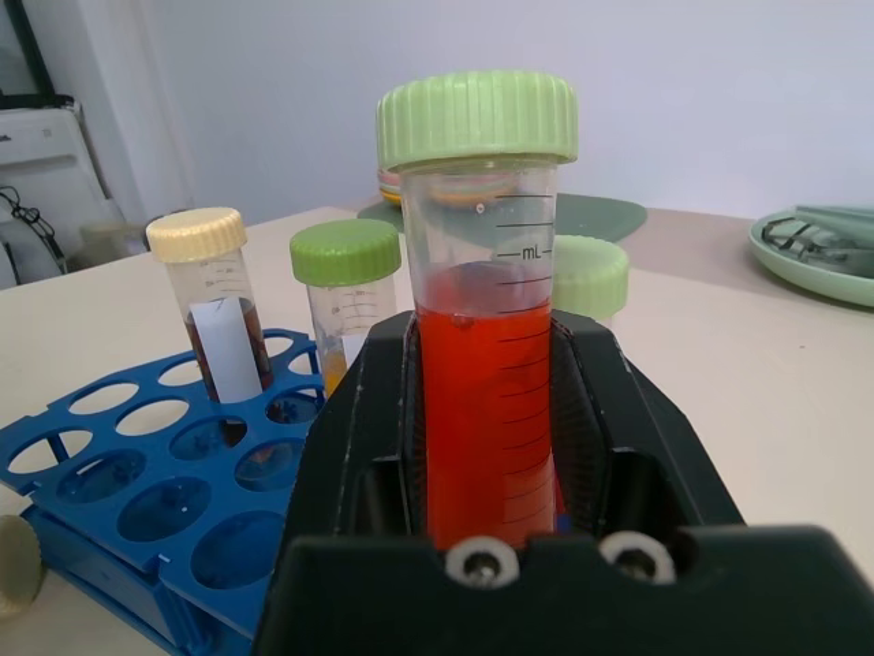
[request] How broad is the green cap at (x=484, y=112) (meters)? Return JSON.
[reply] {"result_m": 0.011}
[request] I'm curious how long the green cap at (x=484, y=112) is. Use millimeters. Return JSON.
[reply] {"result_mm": 30}
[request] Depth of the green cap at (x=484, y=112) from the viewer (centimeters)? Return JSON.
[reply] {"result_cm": 7.3}
